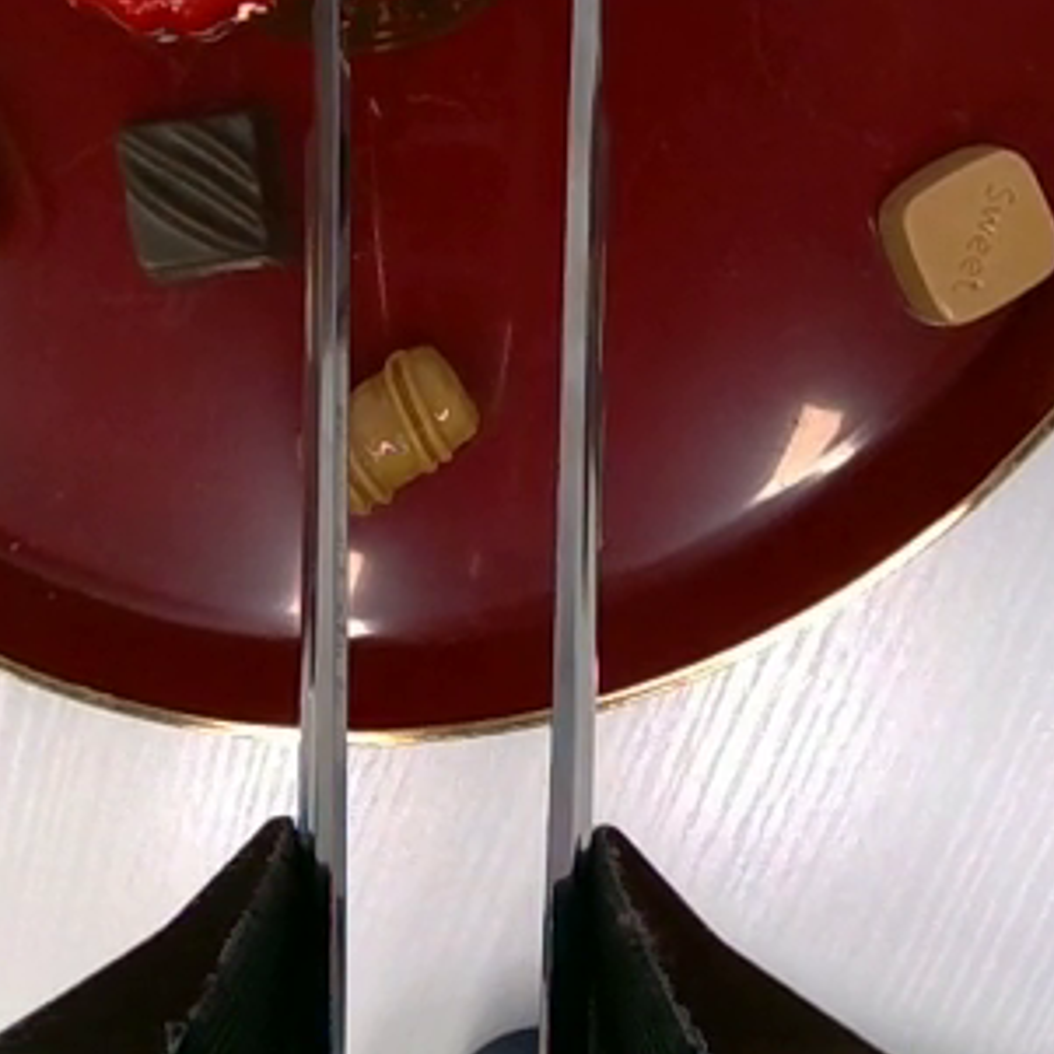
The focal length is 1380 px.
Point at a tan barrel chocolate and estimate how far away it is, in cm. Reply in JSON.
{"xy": [411, 407], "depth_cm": 23.4}
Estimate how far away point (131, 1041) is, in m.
0.087
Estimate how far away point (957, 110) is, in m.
0.233
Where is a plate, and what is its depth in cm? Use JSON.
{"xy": [36, 453], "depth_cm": 25.0}
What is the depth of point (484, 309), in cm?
24.3
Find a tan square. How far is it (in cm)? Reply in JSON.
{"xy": [971, 239], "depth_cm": 23.1}
